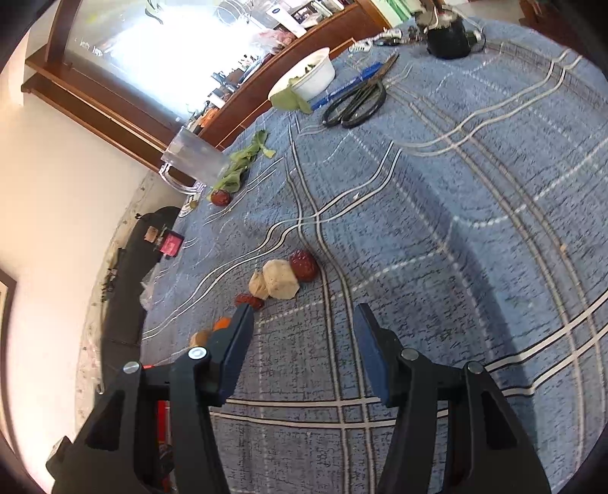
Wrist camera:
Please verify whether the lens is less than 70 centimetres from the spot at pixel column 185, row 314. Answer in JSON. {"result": true}
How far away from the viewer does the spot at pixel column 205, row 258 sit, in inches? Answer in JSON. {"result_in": 13.5}
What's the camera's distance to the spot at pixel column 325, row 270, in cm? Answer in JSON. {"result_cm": 16.9}
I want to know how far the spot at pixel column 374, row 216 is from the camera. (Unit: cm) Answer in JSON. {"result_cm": 16.0}
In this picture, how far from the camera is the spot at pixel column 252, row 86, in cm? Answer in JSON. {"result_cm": 72.8}
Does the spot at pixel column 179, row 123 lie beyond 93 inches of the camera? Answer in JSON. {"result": false}
